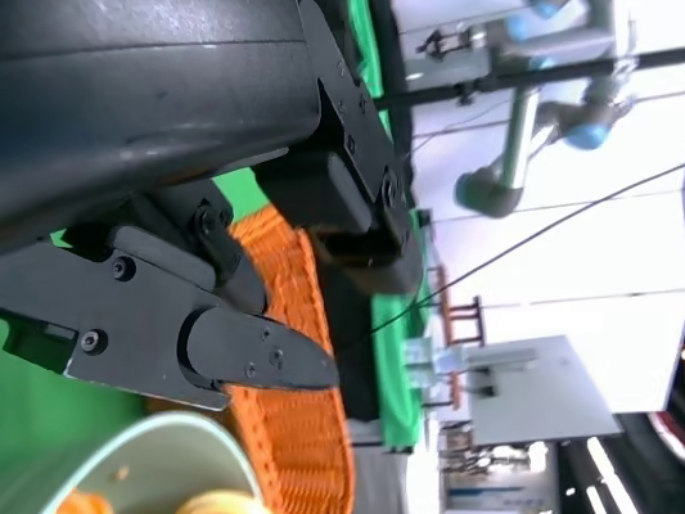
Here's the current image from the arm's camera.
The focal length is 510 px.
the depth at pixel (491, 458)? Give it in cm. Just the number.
498.8
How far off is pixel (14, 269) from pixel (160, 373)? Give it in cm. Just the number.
3.2
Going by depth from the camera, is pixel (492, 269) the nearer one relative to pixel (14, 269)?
no
